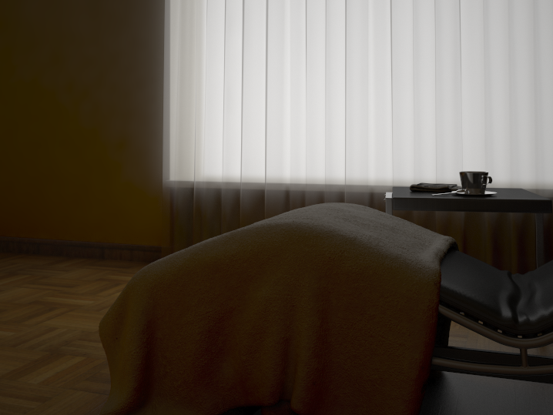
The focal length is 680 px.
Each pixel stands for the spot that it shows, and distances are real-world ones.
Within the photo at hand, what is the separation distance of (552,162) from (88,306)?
7.19ft

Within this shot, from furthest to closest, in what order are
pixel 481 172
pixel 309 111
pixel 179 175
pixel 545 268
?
pixel 179 175, pixel 309 111, pixel 481 172, pixel 545 268

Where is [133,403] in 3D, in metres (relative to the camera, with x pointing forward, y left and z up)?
(1.77, 0.36, -0.49)

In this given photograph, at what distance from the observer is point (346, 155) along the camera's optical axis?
3.46m

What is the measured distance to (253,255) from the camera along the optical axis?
1.70 meters

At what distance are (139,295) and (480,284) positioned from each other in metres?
0.87

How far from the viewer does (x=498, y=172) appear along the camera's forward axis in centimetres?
329

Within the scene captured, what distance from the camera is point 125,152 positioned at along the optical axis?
3.99 metres

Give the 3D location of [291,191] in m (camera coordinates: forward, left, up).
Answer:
(3.59, -0.08, 0.09)

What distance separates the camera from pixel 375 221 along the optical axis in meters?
1.95

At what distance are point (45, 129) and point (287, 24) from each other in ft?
5.55

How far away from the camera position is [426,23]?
10.9 ft

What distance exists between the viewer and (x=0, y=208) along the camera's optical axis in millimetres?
4309

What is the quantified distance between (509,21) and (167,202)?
2.02 m

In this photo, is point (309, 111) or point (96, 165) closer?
point (309, 111)

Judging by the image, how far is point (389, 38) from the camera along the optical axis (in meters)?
3.38

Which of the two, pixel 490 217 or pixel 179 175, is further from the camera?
pixel 179 175

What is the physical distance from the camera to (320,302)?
1647 mm

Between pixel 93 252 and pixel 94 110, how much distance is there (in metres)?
0.85

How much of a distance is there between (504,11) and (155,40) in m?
1.91

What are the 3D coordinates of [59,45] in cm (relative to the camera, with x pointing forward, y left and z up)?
(407, 134, 100)

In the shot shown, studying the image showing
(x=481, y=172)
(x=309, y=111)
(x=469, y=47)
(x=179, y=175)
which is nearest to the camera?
(x=481, y=172)

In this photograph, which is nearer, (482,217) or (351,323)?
(351,323)
